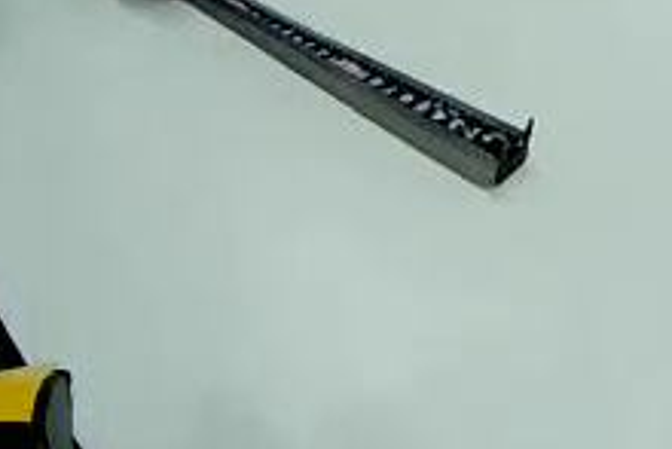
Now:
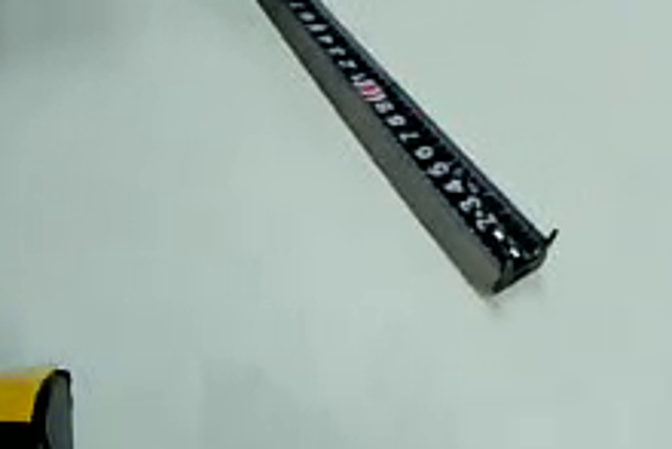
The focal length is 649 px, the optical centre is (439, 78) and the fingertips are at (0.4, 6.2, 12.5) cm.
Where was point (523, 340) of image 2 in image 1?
[528, 214]
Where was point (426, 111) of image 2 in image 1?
[398, 70]
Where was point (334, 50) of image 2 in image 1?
[305, 46]
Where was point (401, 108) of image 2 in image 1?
[376, 72]
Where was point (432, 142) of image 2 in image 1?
[410, 89]
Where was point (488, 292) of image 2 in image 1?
[490, 186]
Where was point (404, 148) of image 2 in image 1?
[389, 99]
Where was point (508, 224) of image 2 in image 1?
[492, 130]
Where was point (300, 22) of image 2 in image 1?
[271, 33]
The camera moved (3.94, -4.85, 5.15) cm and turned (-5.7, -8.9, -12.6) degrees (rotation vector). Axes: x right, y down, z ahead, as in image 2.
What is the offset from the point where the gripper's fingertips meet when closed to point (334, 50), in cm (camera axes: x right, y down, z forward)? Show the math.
Same point in image 1: (305, 46)
Lens distortion: small
Without the rotation = (305, 46) rotated by (5.7, 8.9, 12.6) degrees = (423, -35)
Shift in x = 423 − 334 = 89 px
Pixels from centre = 423 − 439 = -16 px
Depth = (focal length × move right − pixels from centre × move ahead) ÷ shift = (649 × 3.94 − (-16) × 5.15) ÷ 89 = (2557.06 − (-82.4)) ÷ 89 = 2639.46 ÷ 89 = 29.7 cm
Right of the camera = (x − centre x) × depth ÷ focal length = (334 − 439) × 29.7 ÷ 649 = -4.8 cm
Down from the camera = (y − centre y) × depth ÷ focal length = (50 − 78) × 29.7 ÷ 649 = -1.3 cm
Offset = (right, down, depth) − fingertips = (-4.8, -1.3, 29.7) − (0.4, 6.2, 12.5) = (-5.2, -7.5, 17.2) cm
Would the fingertips close on that exact spot? no
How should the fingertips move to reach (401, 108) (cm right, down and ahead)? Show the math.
Same point in image 1: (376, 72)
Lens distortion: small
Without the rotation = (376, 72) rotated by (5.7, 8.9, 12.6) degrees = (486, 5)
Shift in y = 5 − 108 = -103 px
Pixels from centre = 5 − 78 = -73 px
Depth = (focal length × move down − pixels from centre × move ahead) ÷ shift = (649 × (-4.85) − (-73) × 5.15) ÷ (-103) = (-3147.65 − (-375.95)) ÷ (-103) = -2771.7 ÷ (-103) = 26.9 cm
Right of the camera = (x − centre x) × depth ÷ focal length = (401 − 439) × 26.9 ÷ 649 = -1.6 cm
Down from the camera = (y − centre y) × depth ÷ focal length = (108 − 78) × 26.9 ÷ 649 = 1.2 cm
Offset = (right, down, depth) − fingertips = (-1.6, 1.2, 26.9) − (0.4, 6.2, 12.5) = (-2.0, -5.0, 14.4) cm
Would the fingertips close on that exact spot? no
